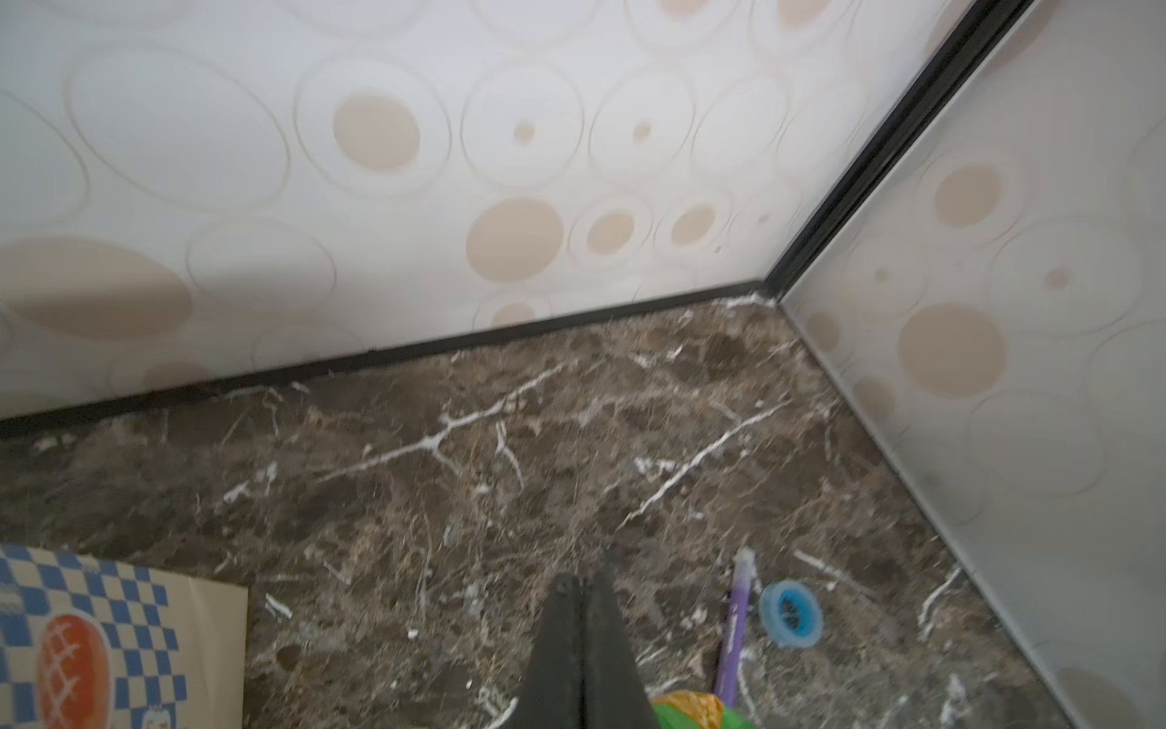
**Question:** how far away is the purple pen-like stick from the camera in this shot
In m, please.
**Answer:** 0.388 m.

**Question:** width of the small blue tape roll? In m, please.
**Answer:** 0.055 m.

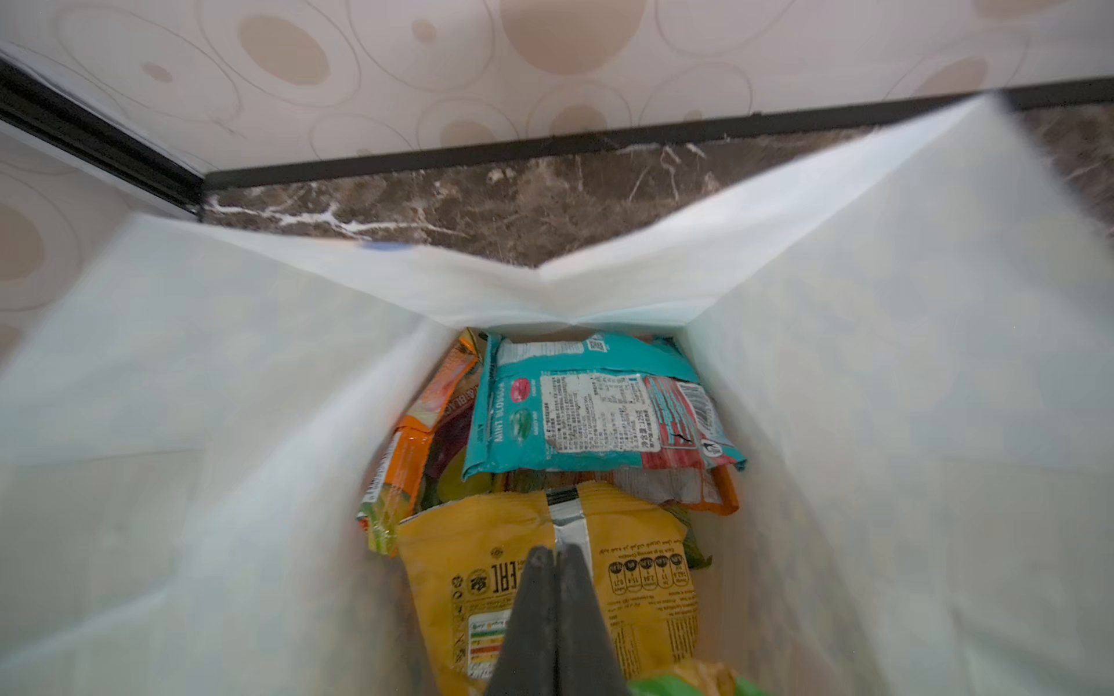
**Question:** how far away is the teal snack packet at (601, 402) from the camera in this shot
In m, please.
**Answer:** 0.212 m.

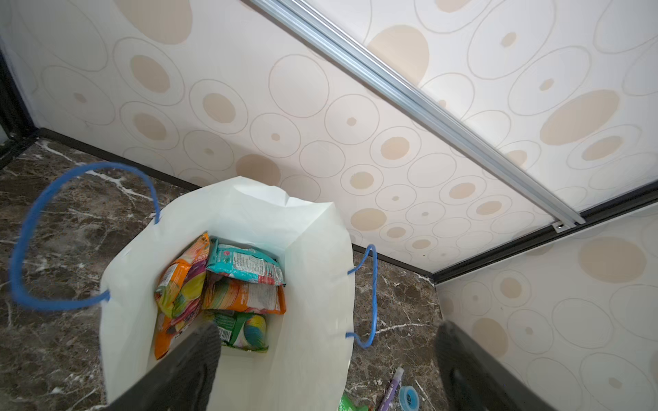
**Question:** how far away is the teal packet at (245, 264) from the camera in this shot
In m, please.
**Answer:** 0.410 m.

